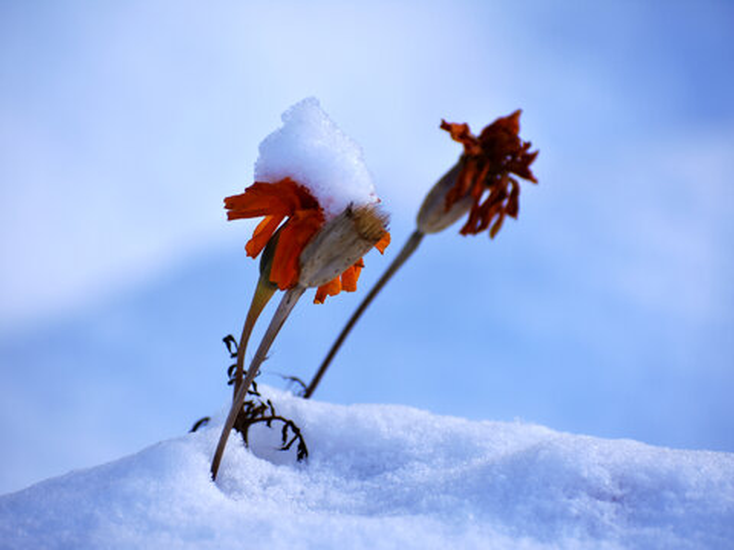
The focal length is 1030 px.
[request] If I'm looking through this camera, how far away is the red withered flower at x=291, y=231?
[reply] 22.2 centimeters.
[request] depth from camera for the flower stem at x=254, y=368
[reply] 22.1 centimeters.
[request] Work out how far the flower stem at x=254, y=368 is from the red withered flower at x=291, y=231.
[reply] 3.1 centimeters.
